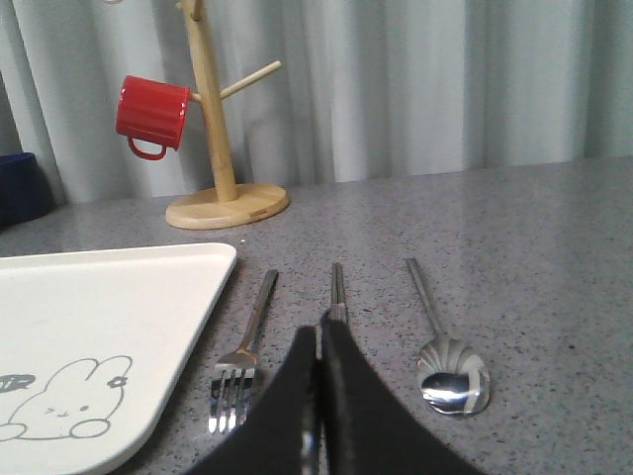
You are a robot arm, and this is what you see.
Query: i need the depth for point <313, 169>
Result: 67.9cm
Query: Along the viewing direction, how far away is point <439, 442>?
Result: 6.8cm
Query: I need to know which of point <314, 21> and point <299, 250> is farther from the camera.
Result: point <314, 21>
